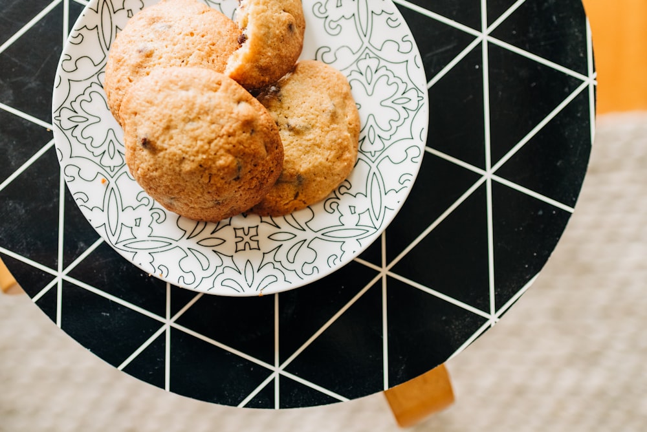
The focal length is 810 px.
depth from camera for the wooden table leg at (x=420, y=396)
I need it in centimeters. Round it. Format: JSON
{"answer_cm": 49}
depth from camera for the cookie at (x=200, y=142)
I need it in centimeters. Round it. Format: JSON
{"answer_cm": 41}
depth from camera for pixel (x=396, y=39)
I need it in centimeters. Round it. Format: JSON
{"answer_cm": 45}
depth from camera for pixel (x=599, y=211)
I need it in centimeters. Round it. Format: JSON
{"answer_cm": 60}
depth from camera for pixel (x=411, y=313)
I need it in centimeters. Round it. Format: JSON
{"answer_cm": 50}
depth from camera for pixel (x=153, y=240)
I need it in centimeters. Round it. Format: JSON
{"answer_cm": 45}
